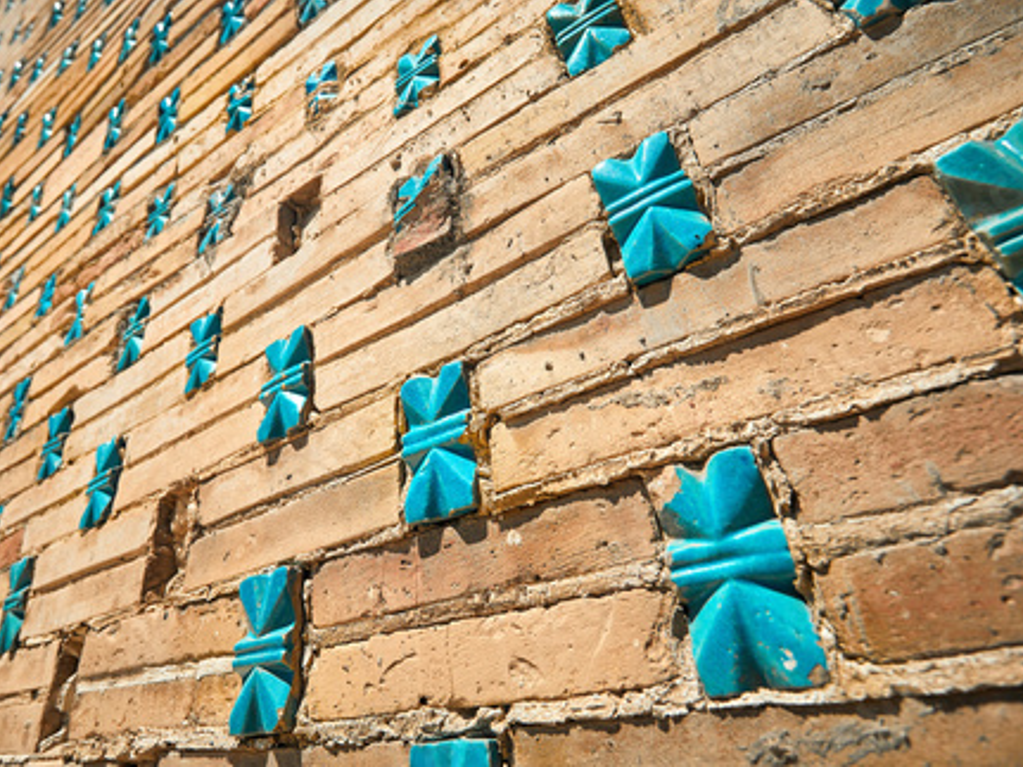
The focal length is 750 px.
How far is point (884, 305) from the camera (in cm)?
35.2
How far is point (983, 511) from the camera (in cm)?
30.9
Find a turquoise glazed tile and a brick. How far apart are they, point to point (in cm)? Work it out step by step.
Turquoise glazed tile: at (739, 582), depth ≈ 34.1 cm
Brick: at (744, 383), depth ≈ 37.7 cm
Offset across the image ≈ 9.1 cm
Depth offset = 37.7 − 34.1 = 3.6 cm
Distance = √(offset across the image² + depth offset²) = √(9.1² + 3.6²) = 9.8 cm
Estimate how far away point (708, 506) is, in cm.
36.0
